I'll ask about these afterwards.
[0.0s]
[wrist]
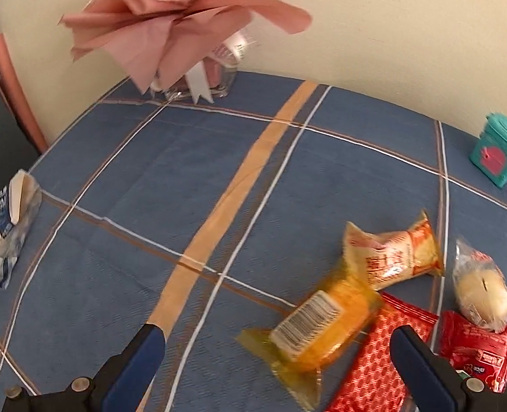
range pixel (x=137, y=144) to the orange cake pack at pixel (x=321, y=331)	13 in.
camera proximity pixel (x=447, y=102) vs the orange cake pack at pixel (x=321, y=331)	The orange cake pack at pixel (x=321, y=331).
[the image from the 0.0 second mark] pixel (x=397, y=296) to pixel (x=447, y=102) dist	15 in.
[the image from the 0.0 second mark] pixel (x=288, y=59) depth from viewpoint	18 in.
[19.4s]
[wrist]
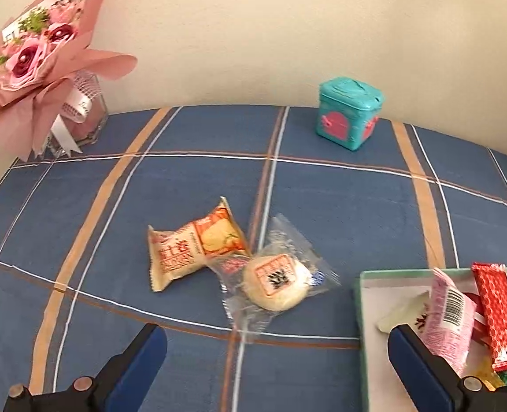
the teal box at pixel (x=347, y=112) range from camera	13 in.
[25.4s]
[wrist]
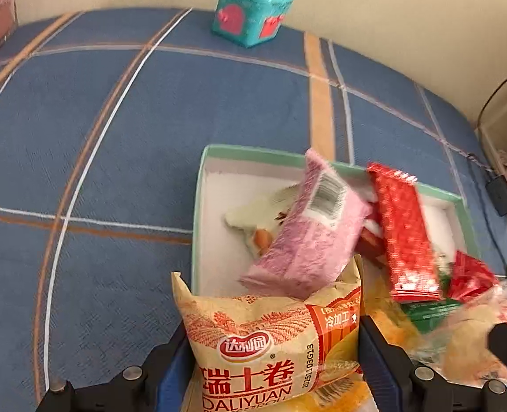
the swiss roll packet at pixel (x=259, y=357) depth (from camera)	3 in.
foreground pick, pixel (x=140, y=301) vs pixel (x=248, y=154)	Pixel (x=140, y=301).
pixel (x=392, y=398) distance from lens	2 in.
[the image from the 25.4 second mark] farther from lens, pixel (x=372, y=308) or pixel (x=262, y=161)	Pixel (x=262, y=161).
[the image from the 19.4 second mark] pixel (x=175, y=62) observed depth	18 in.
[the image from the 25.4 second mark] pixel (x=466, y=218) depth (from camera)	10 in.
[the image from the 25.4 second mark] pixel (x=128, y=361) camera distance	5 in.
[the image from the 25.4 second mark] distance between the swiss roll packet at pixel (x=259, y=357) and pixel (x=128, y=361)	4 in.
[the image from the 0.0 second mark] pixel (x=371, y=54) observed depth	15 in.
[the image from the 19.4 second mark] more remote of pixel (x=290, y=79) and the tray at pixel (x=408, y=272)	Pixel (x=290, y=79).
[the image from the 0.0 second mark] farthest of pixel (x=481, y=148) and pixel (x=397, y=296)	Pixel (x=481, y=148).
